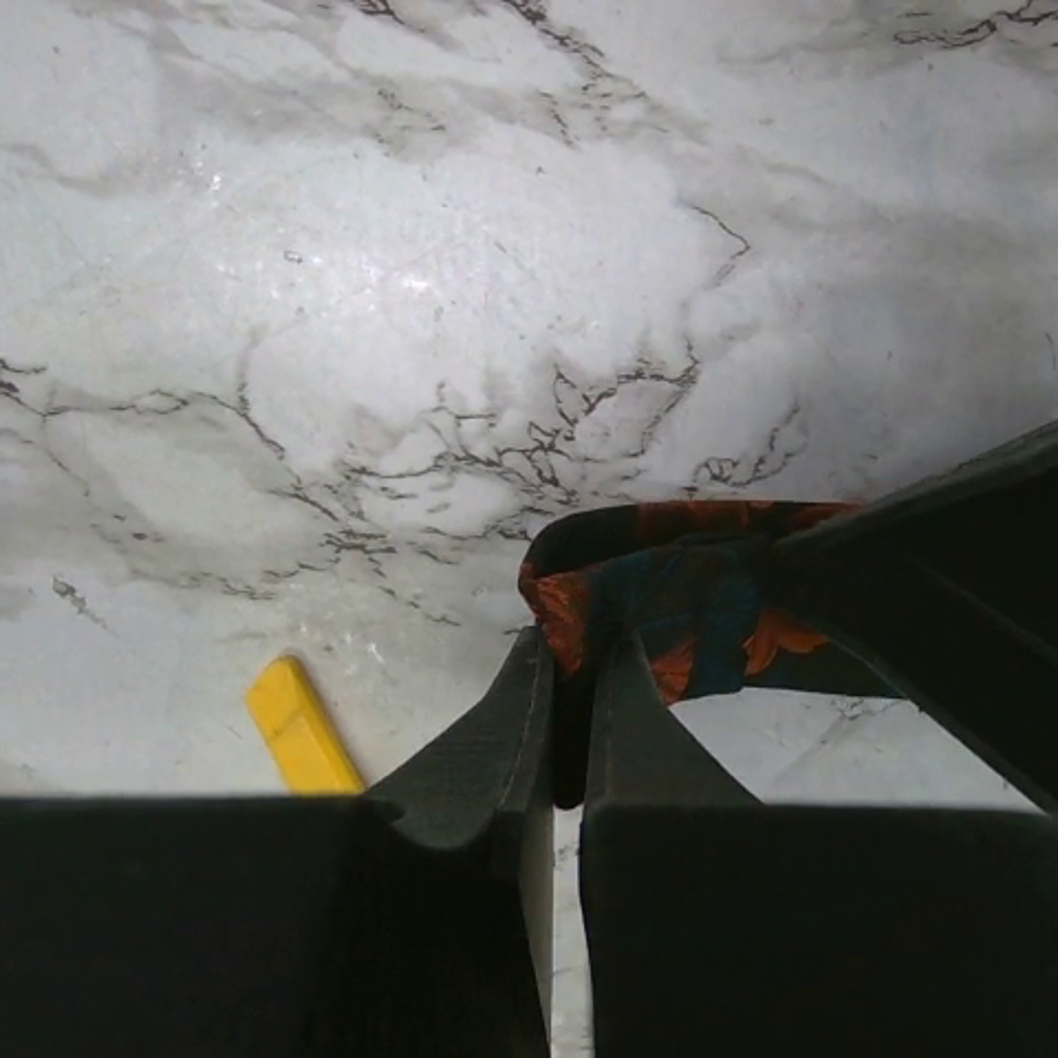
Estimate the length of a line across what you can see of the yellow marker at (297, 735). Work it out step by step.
Actual span ≈ 1.4 cm
Opposite edges: (269, 750), (328, 720)
Apparent span = sqrt((328 - 269)^2 + (750 - 720)^2) = 66 px
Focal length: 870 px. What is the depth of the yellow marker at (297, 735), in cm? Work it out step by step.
Depth = focal length * actual span / apparent span = 870 * 1.4 / 66 = 18.5 cm
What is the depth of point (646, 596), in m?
0.15
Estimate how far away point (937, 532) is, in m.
0.15
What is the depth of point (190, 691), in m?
0.19
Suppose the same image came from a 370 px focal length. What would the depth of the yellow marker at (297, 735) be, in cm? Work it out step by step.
Depth = focal length * actual span / apparent span = 370 * 1.4 / 66 = 7.8 cm
